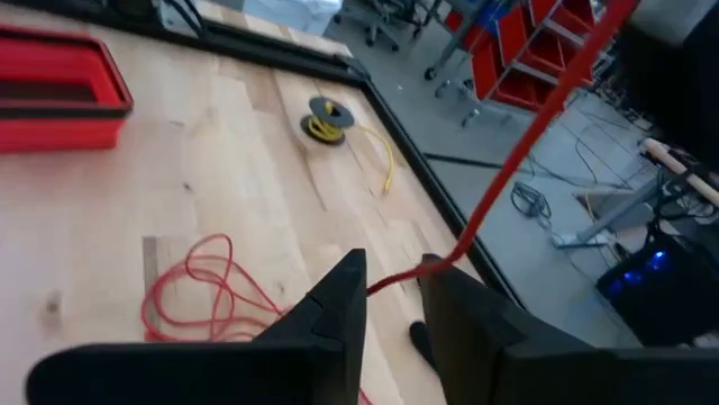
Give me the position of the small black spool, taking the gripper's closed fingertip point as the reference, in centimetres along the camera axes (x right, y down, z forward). (-3.8, -13.5, 38.7)
